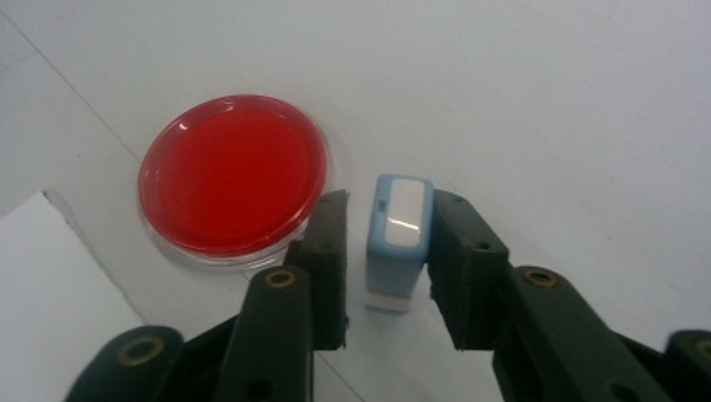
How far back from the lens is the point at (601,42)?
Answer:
~19.8 cm
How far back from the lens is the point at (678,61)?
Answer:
~19.2 cm
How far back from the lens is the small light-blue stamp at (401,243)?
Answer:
~8.7 cm
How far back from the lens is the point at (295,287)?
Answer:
~6.8 cm
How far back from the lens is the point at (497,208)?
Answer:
~15.4 cm
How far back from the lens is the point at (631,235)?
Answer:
~14.8 cm
